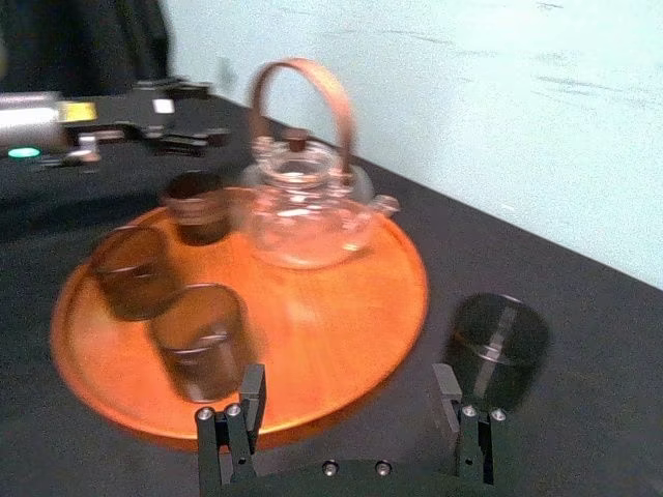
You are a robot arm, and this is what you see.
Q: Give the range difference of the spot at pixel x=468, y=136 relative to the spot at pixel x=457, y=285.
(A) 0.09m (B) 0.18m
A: (A)
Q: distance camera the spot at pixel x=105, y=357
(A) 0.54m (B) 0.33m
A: (B)
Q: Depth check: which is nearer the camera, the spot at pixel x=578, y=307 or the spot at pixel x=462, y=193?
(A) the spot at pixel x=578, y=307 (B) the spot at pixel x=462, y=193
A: (A)
